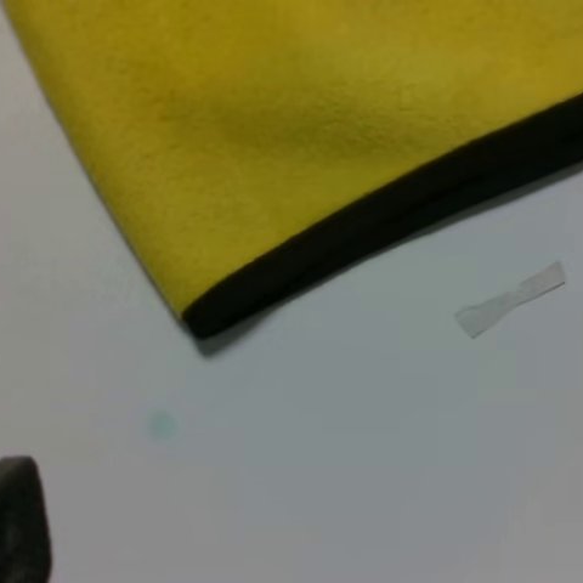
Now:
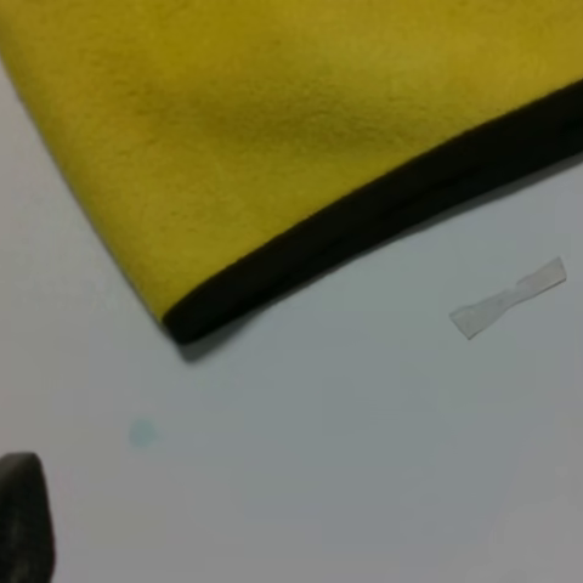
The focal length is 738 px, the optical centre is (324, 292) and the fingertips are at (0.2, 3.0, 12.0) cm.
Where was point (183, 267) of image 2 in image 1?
[203, 265]
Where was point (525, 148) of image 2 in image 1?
[527, 158]
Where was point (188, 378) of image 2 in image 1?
[206, 372]
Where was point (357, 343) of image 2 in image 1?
[367, 340]
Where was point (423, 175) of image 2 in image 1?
[431, 181]
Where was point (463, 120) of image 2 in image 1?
[469, 130]
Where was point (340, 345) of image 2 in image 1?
[351, 342]
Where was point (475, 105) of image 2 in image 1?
[480, 116]
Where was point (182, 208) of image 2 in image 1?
[203, 209]
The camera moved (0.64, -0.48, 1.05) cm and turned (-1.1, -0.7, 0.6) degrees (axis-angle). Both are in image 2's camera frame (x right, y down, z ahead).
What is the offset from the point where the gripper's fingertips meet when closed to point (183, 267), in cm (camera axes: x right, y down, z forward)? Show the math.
In image 1: (203, 265)
Lens distortion: small
Corrected for the turn = (203, 265) rotated by (1.1, 0.7, -0.6) degrees = (212, 252)
Parallax in x = 212 − 183 = 29 px
Pixels from centre = 212 − 324 = -112 px
Depth = (focal length × move right − pixels from centre × move ahead) ÷ parallax = (738 × 0.64 − (-112) × 1.05) ÷ 29 = (472.32 − (-117.6)) ÷ 29 = 589.92 ÷ 29 = 20.3 cm
Right of the camera = (x − centre x) × depth ÷ focal length = (183 − 324) × 20.3 ÷ 738 = -3.9 cm
Down from the camera = (y − centre y) × depth ÷ focal length = (267 − 292) × 20.3 ÷ 738 = -0.7 cm
Offset = (right, down, depth) − fingertips = (-3.9, -0.7, 20.3) − (0.2, 3.0, 12.0) = (-4.1, -3.7, 8.3) cm
Between the fingers? no
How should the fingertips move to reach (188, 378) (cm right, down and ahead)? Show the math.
In image 1: (206, 372)
Lens distortion: small
Corrected for the turn = (206, 372) rotated by (1.1, 0.7, -0.6) degrees = (216, 359)
Parallax in x = 216 − 188 = 28 px
Pixels from centre = 216 − 324 = -108 px
Depth = (focal length × move right − pixels from centre × move ahead) ÷ parallax = (738 × 0.64 − (-108) × 1.05) ÷ 28 = (472.32 − (-113.4)) ÷ 28 = 585.72 ÷ 28 = 20.9 cm
Right of the camera = (x − centre x) × depth ÷ focal length = (188 − 324) × 20.9 ÷ 738 = -3.9 cm
Down from the camera = (y − centre y) × depth ÷ focal length = (378 − 292) × 20.9 ÷ 738 = 2.4 cm
Offset = (right, down, depth) − fingertips = (-3.9, 2.4, 20.9) − (0.2, 3.0, 12.0) = (-4.1, -0.6, 8.9) cm
Between the fingers? no
